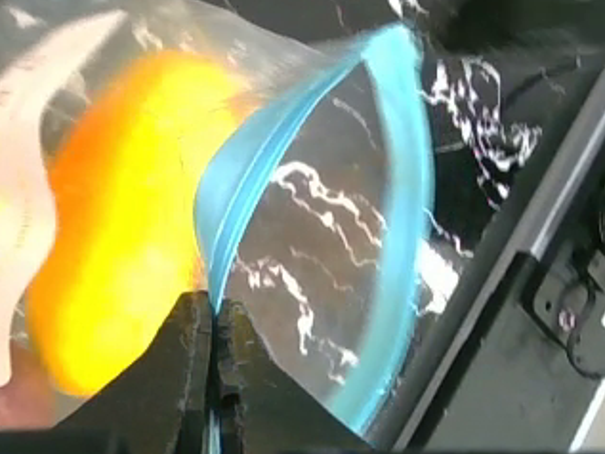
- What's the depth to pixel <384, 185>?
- 42 cm
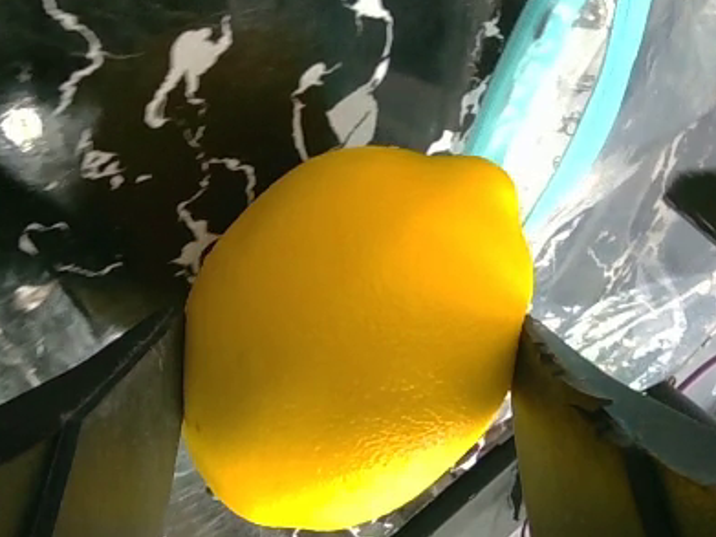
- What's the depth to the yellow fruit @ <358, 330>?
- 12 cm
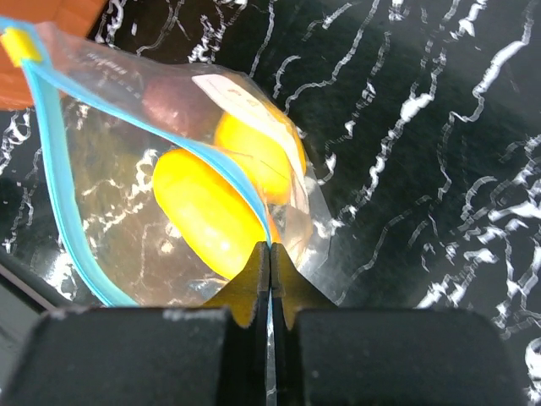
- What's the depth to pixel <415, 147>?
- 27 cm
